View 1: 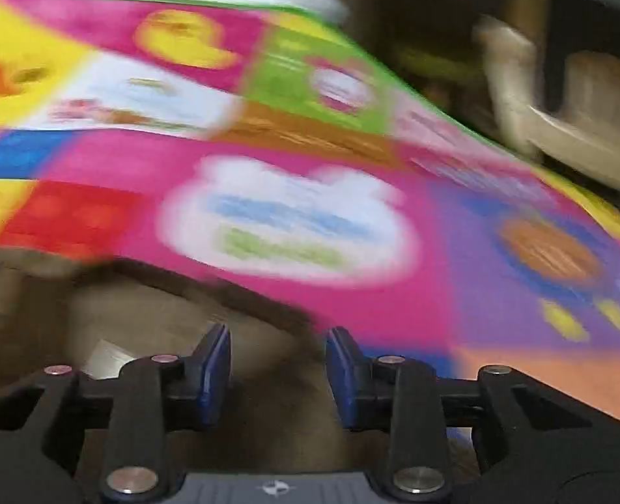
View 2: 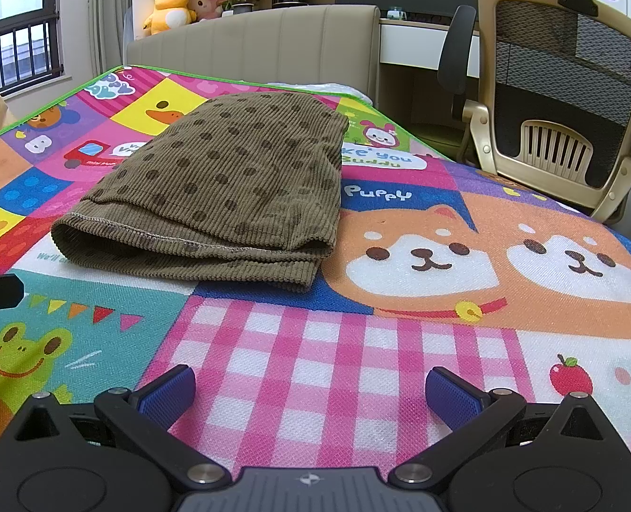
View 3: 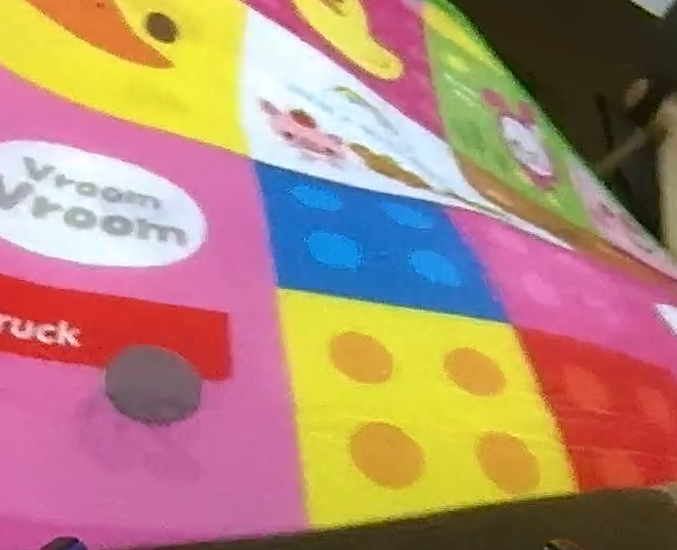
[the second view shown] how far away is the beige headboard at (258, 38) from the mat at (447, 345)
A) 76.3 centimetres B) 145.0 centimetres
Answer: B
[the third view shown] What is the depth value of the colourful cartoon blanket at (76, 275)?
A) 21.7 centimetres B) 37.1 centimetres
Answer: A
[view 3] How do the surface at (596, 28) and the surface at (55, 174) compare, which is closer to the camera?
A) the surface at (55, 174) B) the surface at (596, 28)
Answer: A
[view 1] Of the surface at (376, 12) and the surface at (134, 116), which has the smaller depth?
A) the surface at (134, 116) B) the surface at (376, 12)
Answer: A
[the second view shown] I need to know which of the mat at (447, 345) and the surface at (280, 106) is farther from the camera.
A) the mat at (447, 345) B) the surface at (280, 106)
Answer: B
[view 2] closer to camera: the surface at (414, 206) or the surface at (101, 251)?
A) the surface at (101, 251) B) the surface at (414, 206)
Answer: A
